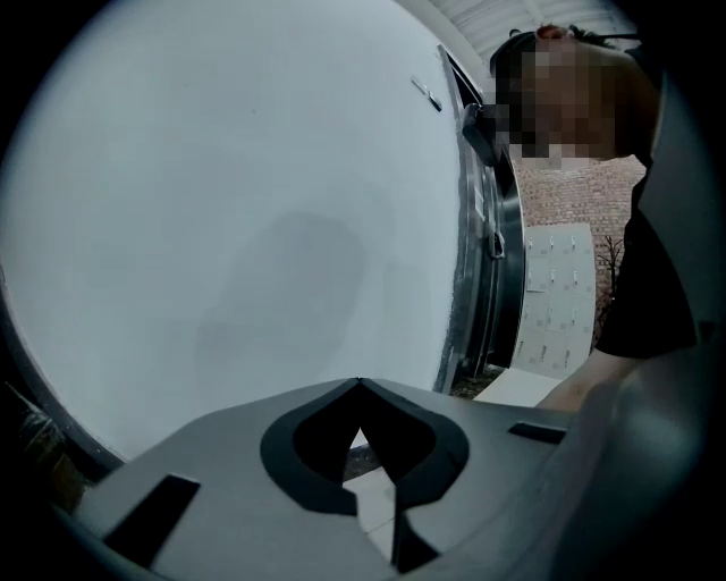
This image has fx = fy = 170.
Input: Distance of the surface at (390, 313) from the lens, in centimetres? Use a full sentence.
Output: The camera sees the surface at (390, 313) at a depth of 33.9cm.
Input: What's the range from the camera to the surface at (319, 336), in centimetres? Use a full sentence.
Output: In this image, the depth of the surface at (319, 336) is roughly 25.2cm.
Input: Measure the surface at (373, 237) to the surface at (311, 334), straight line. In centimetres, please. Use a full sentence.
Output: As the crow flies, the surface at (373, 237) to the surface at (311, 334) is 19.7cm.
